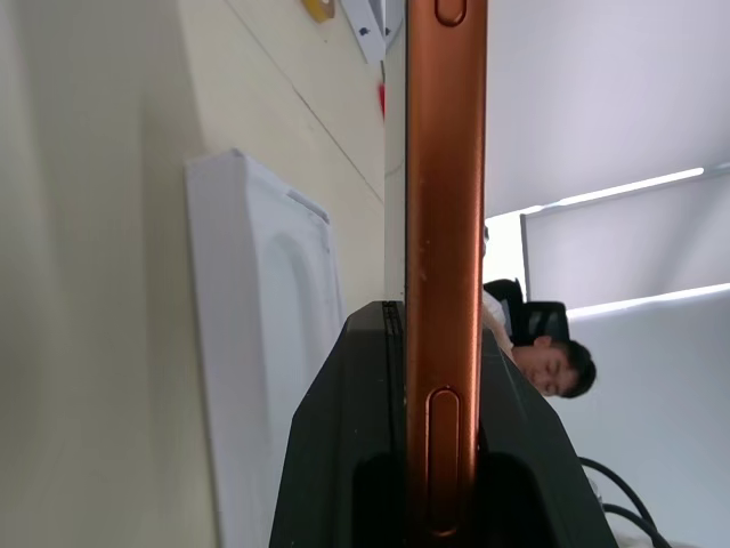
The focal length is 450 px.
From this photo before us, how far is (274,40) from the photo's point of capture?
316 mm

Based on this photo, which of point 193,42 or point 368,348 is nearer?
point 368,348

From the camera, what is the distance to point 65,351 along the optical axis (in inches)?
4.72

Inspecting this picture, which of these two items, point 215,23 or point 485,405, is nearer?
point 485,405

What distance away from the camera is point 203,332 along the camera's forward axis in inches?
6.75

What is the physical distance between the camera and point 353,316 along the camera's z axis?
85mm

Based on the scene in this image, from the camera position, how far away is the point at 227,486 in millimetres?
166

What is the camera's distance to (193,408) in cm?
16.1

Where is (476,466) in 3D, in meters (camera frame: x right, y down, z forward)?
(0.015, 0.026, 0.060)

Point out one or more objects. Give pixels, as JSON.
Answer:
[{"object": "person", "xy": [548, 363]}]

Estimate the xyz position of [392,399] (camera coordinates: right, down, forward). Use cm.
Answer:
(0.4, 1.8, 6.6)

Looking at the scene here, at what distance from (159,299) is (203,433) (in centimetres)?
5.1

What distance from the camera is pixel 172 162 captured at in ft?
0.597

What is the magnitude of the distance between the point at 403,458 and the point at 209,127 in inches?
7.81

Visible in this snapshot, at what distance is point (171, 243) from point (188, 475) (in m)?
0.083

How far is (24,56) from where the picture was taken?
131mm

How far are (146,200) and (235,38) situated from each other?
14.8 cm

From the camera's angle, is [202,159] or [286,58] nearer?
[202,159]
